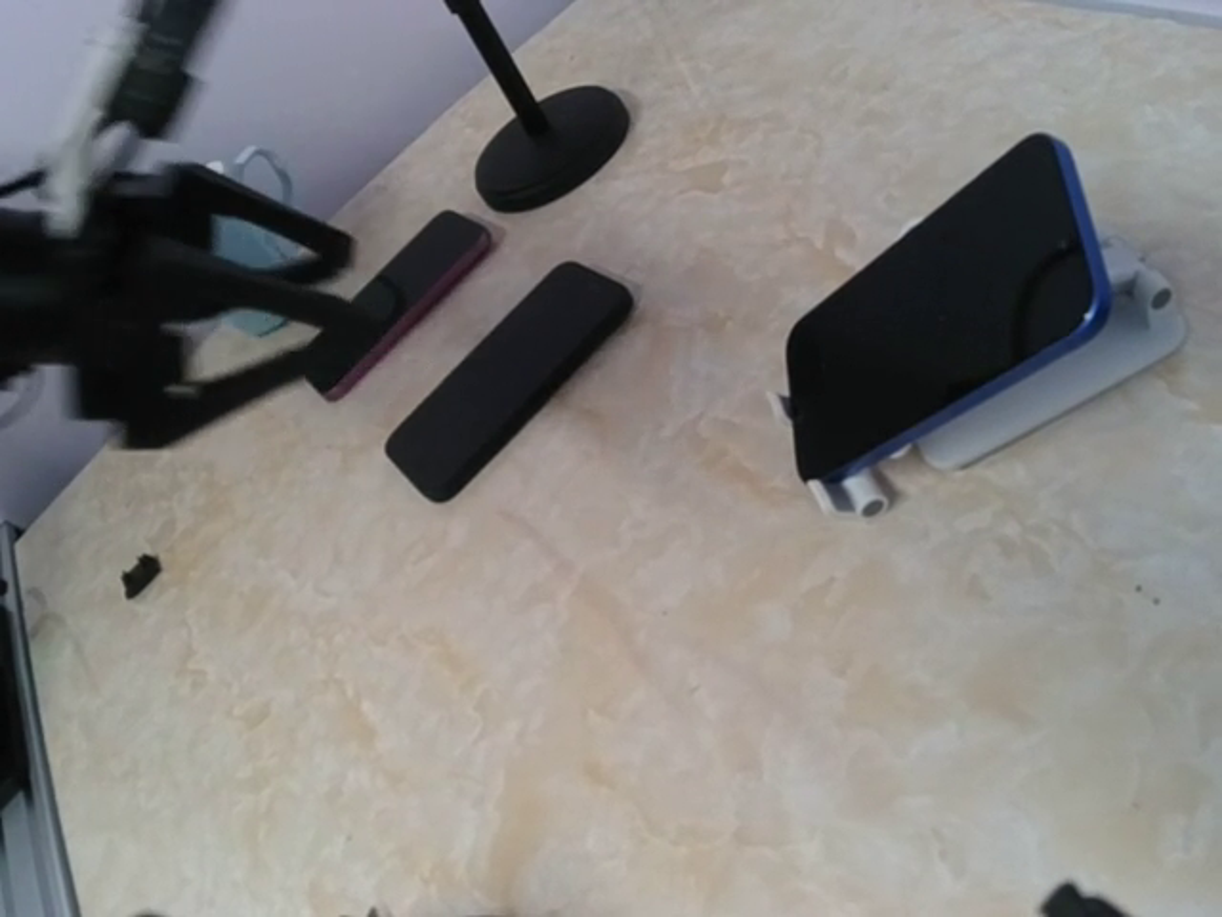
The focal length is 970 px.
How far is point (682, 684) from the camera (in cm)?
34.9
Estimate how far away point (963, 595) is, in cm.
31.5
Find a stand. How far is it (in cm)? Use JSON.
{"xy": [562, 138], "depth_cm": 61.0}
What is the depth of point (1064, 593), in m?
0.297
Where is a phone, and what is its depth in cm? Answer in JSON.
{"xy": [569, 314], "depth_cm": 50.1}
